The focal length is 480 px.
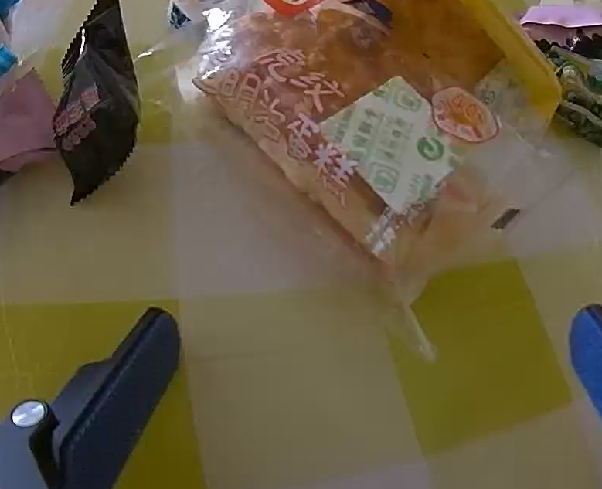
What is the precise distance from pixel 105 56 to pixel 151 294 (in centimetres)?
7.0

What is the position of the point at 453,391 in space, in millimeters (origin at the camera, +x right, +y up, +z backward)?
(42, -44, -129)

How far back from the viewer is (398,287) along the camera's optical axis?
0.14m

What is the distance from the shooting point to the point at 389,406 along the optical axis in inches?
4.93

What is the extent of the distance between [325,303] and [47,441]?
87 mm

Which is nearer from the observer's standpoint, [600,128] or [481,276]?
[481,276]

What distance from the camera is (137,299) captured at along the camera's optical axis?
12.9cm

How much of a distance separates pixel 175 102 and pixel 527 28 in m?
0.19

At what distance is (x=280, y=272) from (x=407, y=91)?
63 mm

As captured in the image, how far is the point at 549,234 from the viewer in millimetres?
165

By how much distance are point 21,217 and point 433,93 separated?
0.432ft

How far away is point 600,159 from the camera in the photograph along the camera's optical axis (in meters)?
0.19

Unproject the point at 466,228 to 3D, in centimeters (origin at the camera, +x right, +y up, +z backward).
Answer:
(4.4, 0.4, -12.4)

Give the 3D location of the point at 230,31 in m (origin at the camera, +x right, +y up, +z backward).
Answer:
(-0.023, 0.063, -0.132)

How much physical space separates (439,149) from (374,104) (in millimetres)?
20

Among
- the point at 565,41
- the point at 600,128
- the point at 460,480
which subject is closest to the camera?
the point at 460,480

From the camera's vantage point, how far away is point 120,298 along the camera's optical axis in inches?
5.05

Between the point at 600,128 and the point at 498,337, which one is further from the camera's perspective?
the point at 600,128

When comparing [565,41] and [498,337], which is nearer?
[498,337]

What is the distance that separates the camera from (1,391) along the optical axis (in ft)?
0.35

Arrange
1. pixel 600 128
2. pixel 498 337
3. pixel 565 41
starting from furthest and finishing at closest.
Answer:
pixel 565 41 > pixel 600 128 > pixel 498 337

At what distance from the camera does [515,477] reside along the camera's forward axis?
11.7 cm

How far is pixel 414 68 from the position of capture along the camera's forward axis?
0.13m
